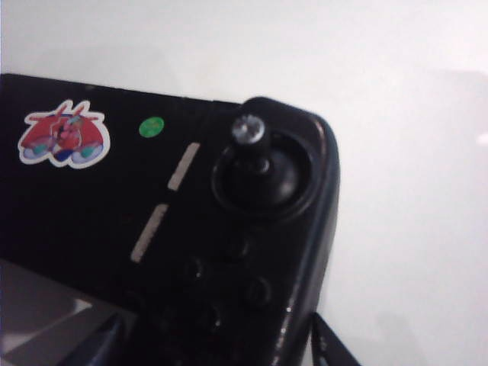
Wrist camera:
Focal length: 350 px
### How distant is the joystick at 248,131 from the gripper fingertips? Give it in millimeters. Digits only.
52

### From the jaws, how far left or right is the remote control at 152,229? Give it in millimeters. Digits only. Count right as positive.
-20

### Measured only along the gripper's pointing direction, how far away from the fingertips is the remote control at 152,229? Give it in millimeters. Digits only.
19

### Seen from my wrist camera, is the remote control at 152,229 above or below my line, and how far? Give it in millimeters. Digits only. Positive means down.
-15

